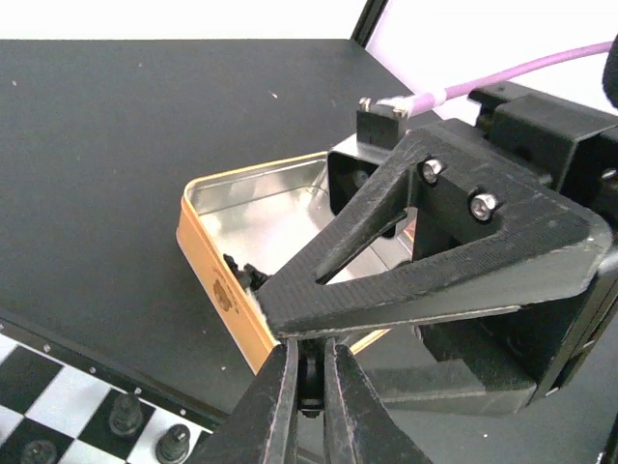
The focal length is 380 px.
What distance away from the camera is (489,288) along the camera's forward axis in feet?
0.285

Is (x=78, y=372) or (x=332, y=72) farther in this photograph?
(x=332, y=72)

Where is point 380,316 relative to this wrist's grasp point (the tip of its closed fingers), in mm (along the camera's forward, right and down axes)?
(-5, 16, -13)

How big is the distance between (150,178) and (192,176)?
0.041 metres

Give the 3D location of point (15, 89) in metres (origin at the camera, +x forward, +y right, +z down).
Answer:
(0.377, -0.297, -0.146)

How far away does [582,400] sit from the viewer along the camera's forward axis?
0.394 m

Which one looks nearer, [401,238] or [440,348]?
[440,348]

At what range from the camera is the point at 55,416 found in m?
0.217

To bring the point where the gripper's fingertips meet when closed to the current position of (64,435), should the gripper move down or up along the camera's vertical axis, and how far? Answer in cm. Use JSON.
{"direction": "down", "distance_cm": 8.1}

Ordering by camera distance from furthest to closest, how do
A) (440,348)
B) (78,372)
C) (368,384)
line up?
(78,372) → (440,348) → (368,384)

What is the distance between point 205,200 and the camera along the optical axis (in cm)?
34.0

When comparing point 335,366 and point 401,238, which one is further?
point 401,238

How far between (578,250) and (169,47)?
1.874ft

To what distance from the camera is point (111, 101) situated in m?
0.414

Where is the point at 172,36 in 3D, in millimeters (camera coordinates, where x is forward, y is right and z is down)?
(564, -208, -298)

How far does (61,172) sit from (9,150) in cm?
4.8

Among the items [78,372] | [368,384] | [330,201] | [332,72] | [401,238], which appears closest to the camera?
[368,384]

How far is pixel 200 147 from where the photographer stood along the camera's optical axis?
420 millimetres

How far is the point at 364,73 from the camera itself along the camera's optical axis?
695mm

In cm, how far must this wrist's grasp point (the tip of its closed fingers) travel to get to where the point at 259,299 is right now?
2.2

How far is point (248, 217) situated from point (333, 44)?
0.504 meters

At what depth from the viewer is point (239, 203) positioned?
383mm

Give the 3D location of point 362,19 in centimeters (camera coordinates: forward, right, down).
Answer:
(78.3, 10.9, -44.7)

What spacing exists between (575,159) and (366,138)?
92 millimetres

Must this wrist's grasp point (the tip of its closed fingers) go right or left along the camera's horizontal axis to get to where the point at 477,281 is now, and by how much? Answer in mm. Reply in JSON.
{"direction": "right", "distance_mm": 37}

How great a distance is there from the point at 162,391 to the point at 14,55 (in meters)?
0.402

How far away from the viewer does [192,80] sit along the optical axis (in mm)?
492
